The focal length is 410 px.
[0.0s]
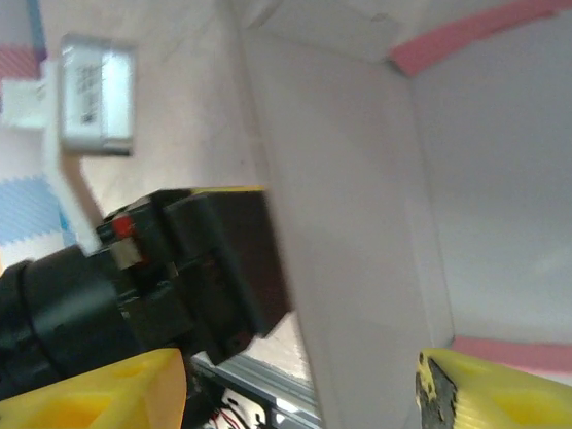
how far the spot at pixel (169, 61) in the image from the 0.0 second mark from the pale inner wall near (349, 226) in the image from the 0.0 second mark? 0.287 m
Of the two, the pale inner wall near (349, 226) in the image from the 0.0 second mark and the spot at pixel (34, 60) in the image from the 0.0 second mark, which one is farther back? the spot at pixel (34, 60) in the image from the 0.0 second mark
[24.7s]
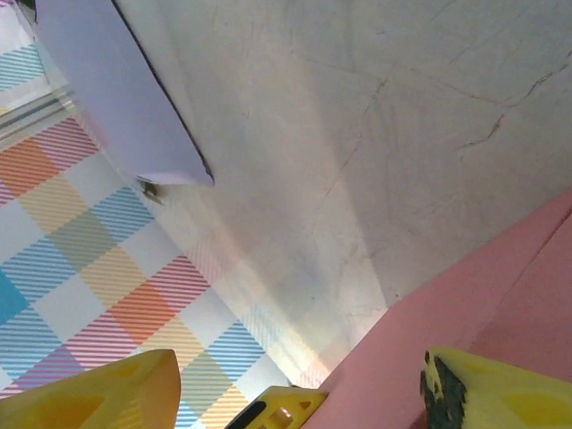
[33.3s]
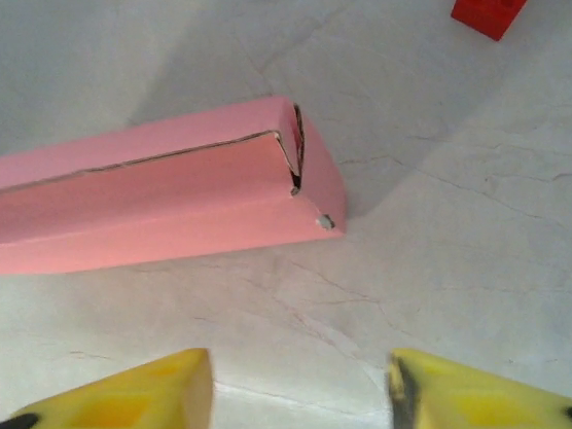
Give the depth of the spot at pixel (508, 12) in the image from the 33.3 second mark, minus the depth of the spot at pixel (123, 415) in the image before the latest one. 0.141 m
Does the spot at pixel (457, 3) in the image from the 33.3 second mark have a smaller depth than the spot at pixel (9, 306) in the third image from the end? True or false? false
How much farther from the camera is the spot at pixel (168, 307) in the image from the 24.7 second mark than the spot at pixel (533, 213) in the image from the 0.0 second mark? 0.538 m
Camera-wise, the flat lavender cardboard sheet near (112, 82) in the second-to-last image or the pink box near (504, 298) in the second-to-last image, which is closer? the pink box
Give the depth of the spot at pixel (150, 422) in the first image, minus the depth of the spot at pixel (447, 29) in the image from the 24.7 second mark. -0.072 m
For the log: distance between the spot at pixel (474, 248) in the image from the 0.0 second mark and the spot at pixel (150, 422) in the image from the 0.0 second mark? 0.238 m
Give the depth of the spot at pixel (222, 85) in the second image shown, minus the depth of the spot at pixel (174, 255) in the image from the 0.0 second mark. 0.145 m
